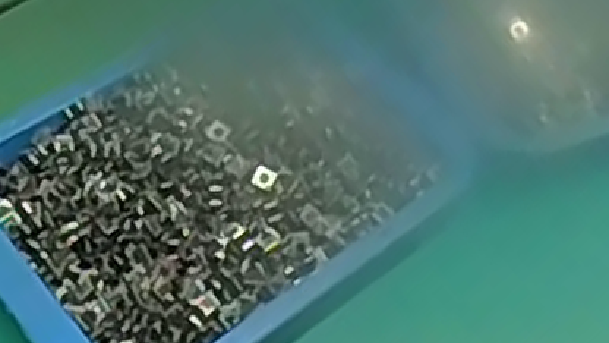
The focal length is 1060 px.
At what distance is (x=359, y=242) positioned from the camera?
340 millimetres

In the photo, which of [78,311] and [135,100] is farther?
[135,100]

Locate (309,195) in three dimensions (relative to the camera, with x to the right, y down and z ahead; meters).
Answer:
(0.002, 0.008, 0.345)

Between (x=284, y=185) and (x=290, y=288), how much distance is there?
0.03 m

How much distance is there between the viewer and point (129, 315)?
321mm

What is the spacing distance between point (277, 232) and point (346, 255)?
0.02 meters

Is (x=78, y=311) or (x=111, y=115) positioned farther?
(x=111, y=115)

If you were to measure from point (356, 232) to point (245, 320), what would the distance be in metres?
0.05

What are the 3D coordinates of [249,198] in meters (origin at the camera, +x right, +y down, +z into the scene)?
(-0.017, 0.009, 0.336)

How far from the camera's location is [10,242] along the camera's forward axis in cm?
33.5

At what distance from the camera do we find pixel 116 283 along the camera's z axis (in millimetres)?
324

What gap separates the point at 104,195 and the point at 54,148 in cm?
3.0

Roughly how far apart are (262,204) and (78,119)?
0.07 metres

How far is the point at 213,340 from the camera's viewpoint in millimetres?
324

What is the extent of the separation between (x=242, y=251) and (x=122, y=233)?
0.123 feet

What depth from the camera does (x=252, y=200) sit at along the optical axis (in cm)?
33.6

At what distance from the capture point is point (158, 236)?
0.33 m

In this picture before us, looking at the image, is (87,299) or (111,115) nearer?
(87,299)

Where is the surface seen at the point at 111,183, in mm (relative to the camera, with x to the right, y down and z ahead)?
(-62, 4, 340)

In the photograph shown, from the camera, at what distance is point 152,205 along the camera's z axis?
333mm

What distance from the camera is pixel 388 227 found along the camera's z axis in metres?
0.34
